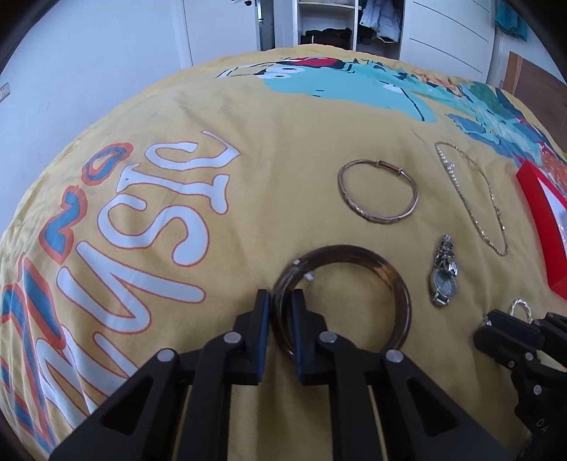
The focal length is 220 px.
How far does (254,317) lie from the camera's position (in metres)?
0.091

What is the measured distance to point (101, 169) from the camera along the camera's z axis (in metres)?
0.185

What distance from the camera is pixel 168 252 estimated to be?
12.1 centimetres

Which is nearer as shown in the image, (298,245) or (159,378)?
(159,378)

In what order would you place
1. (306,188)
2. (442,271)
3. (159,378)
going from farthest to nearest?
(306,188) → (442,271) → (159,378)

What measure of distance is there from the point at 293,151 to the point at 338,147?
4.5 cm

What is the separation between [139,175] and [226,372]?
0.612ft

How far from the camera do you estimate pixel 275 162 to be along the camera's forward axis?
175 millimetres

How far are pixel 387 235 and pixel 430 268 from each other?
3.8 cm

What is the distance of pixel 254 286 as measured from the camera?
0.112m

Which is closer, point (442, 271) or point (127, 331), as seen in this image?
point (127, 331)

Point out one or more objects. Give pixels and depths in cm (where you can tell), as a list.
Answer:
- yellow bedspread [283, 159]: 17.7 cm
- dark brown bangle [397, 283]

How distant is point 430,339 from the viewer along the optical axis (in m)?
0.091

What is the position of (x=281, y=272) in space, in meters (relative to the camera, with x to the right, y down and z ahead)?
(0.001, 0.018, 0.117)

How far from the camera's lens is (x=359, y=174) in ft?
0.561

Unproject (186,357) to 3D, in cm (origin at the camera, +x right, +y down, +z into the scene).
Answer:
(-3.6, 4.5, 6.8)

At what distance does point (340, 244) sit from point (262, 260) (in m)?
0.048

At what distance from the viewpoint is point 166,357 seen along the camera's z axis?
6.3cm
